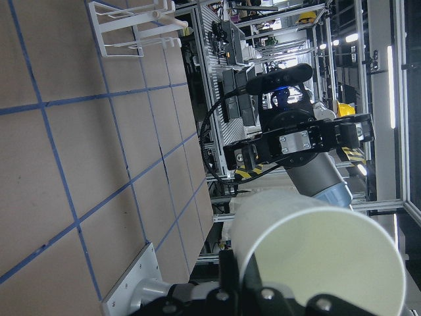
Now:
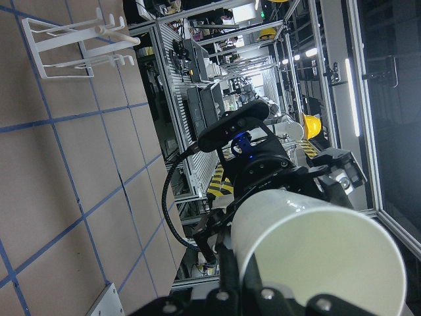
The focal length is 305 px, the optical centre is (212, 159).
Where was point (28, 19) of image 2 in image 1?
[94, 2]
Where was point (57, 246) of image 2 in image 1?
[110, 204]
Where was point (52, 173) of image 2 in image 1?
[108, 141]
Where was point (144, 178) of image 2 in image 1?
[180, 153]
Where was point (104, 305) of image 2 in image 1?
[144, 260]
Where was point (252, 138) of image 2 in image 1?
moved
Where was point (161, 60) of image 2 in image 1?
[200, 41]
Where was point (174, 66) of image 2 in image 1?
[212, 48]
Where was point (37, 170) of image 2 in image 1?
[97, 138]
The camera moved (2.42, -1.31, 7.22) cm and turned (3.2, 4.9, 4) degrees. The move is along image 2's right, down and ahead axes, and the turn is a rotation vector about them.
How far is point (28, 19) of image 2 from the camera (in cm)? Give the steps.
Same point in image 1: (94, 2)
Lens distortion: small
With the camera's turn undone = (94, 2) rotated by (-3.2, -4.9, -4) degrees = (56, 27)
Shift in x = 56 - 28 = 28 px
Pixels from centre = 56 - 212 = -156 px
Depth = (focal length * move right - pixels from centre * move ahead) / shift = (305 * 2.42 - (-156) * 7.22) / 28 = (738.1 - (-1126.32)) / 28 = 1864.42 / 28 = 66.6 cm
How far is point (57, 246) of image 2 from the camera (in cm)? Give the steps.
Same point in image 1: (110, 204)
Lens distortion: small
With the camera's turn undone = (110, 204) rotated by (-3.2, -4.9, -4) degrees = (83, 232)
Shift in x = 83 - 57 = 26 px
Pixels from centre = 83 - 212 = -129 px
Depth = (focal length * move right - pixels from centre * move ahead) / shift = (305 * 2.42 - (-129) * 7.22) / 26 = (738.1 - (-931.38)) / 26 = 1669.48 / 26 = 64.2 cm
